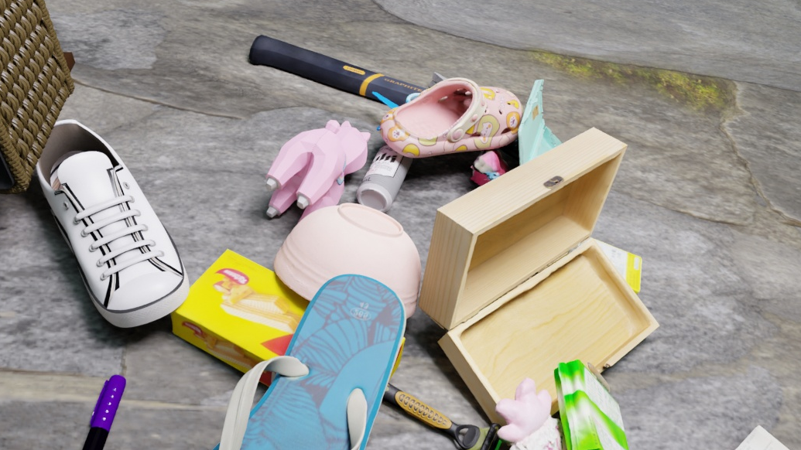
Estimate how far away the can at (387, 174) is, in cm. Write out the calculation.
Edge pixels: (396, 152), (369, 207)
Actual size parallel to the image plane ≈ 7.3 cm
Size in the image = sqrt((396 - 369)^2 + (207 - 152)^2) = 61 px
Focal length ≈ 710 px
Distance from the camera = focal length * actual size / size in the image = 710 * 7.3 / 61 = 85.0 cm
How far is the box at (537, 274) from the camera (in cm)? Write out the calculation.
Edge pixels: (424, 271), (619, 166)
Actual size parallel to the image plane ≈ 22.5 cm
Size in the image = sqrt((619 - 424)^2 + (271 - 166)^2) = 221 px
Distance from the camera = focal length * actual size / size in the image = 710 * 22.5 / 221 = 72.3 cm
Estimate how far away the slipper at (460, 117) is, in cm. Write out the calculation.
Edge pixels: (380, 125), (523, 108)
Actual size parallel to the image plane ≈ 17.3 cm
Size in the image = sqrt((523 - 380)^2 + (125 - 108)^2) = 144 px
Distance from the camera = focal length * actual size / size in the image = 710 * 17.3 / 144 = 85.3 cm
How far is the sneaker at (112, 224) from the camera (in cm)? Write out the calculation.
Edge pixels: (63, 120), (154, 321)
Actual size parallel to the image plane ≈ 20.6 cm
Size in the image = sqrt((154 - 63)^2 + (321 - 120)^2) = 221 px
Distance from the camera = focal length * actual size / size in the image = 710 * 20.6 / 221 = 66.2 cm
